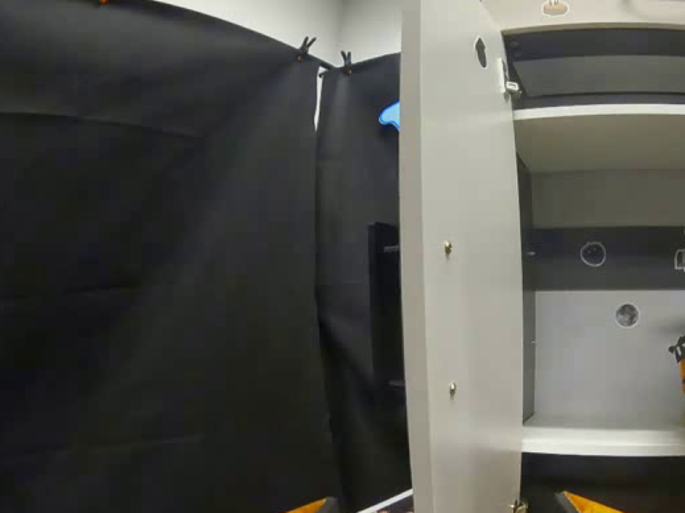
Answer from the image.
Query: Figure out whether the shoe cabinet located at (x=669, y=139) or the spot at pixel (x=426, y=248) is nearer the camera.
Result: The spot at pixel (x=426, y=248)
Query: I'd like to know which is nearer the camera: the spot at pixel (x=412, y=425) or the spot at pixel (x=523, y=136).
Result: The spot at pixel (x=412, y=425)
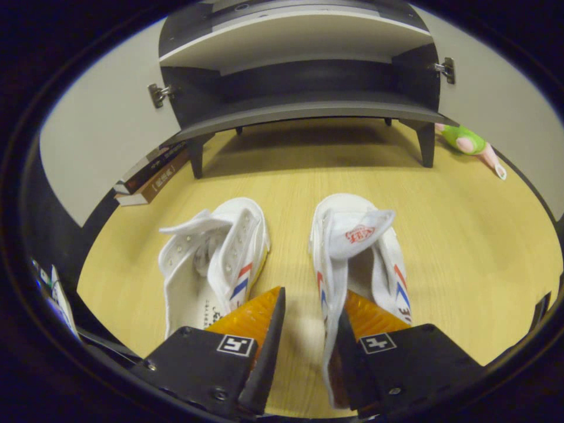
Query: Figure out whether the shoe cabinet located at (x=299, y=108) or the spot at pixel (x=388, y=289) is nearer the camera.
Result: The spot at pixel (x=388, y=289)
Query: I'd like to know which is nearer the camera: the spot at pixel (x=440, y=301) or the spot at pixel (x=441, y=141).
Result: The spot at pixel (x=440, y=301)
